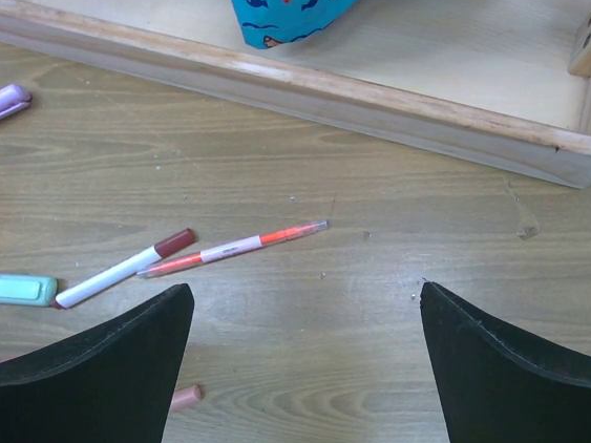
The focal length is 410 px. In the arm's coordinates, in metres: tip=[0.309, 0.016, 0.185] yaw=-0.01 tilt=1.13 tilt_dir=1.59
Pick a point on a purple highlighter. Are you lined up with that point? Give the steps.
Purple highlighter: at (6, 101)
Where the gripper would land if lowered vertically: (328, 322)
Error right in the picture ≈ -0.278 m
Error up in the picture ≈ 0.193 m
Picture right, in the arm's axes = (cos(yaw), sin(yaw)) = (cos(-0.01), sin(-0.01)) = (1.000, -0.010)
Picture up, in the arm's axes = (-sin(yaw), cos(yaw)) = (0.010, 1.000)
Move = error right * picture right + error up * picture up = -0.278 * (1.000, -0.010) + 0.193 * (0.010, 1.000) = (-0.276, 0.196) m
Goal = tip + move = (0.309, 0.016) + (-0.276, 0.196) = (0.033, 0.212) m
Distance to move = sqrt((-0.276)^2 + 0.196^2) = 0.339 m
Lined up (within 0.02 m)? 0.339 >= 0.02, so no
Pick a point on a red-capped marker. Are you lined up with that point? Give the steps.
Red-capped marker: at (178, 241)
Where the gripper would land if lowered vertically: (328, 322)
Error right in the picture ≈ -0.119 m
Error up in the picture ≈ 0.065 m
Picture right, in the arm's axes = (cos(yaw), sin(yaw)) = (cos(-0.01), sin(-0.01)) = (1.000, -0.010)
Picture up, in the arm's axes = (-sin(yaw), cos(yaw)) = (0.010, 1.000)
Move = error right * picture right + error up * picture up = -0.119 * (1.000, -0.010) + 0.065 * (0.010, 1.000) = (-0.118, 0.066) m
Goal = tip + move = (0.309, 0.016) + (-0.118, 0.066) = (0.191, 0.082) m
Distance to move = sqrt((-0.118)^2 + 0.066^2) = 0.135 m
Lined up (within 0.02 m)? 0.135 >= 0.02, so no
